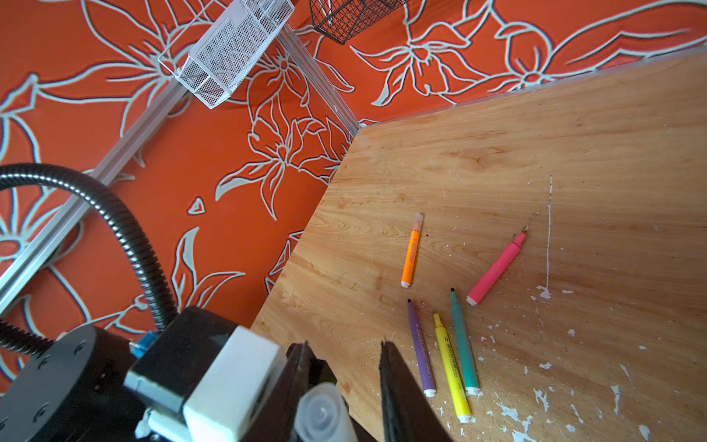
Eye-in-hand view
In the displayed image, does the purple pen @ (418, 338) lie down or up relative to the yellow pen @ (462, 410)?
up
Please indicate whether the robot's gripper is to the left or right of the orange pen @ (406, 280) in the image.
left
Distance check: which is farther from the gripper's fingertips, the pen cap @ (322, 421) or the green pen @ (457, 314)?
green pen
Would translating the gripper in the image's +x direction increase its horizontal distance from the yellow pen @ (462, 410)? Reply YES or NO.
NO
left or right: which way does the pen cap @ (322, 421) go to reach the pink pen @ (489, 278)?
right
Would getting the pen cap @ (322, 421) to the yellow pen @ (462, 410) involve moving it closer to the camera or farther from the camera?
farther
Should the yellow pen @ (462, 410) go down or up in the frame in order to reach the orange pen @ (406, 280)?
up
